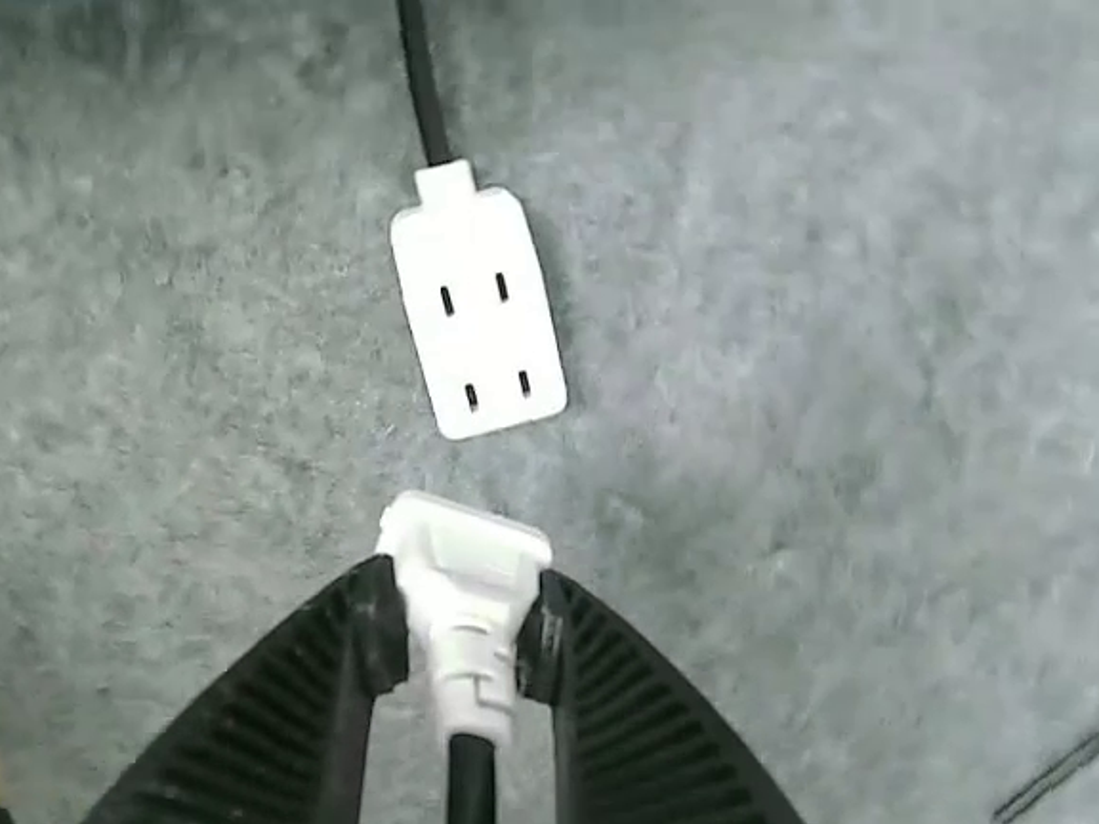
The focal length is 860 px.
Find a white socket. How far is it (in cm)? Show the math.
Position in the image: (479, 323)
Edge pixels: (441, 166), (508, 427)
Size in the image = √((508 − 441)² + (427 − 166)²) = 269 px
True size ≈ 5.8 cm
Depth = focal length × true size / size in the image = 860 × 5.8 / 269 = 18.5 cm
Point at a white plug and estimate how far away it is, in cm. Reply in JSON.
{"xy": [462, 559], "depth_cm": 12.9}
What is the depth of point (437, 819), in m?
0.258
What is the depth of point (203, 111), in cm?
18.2
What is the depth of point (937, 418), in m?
0.226
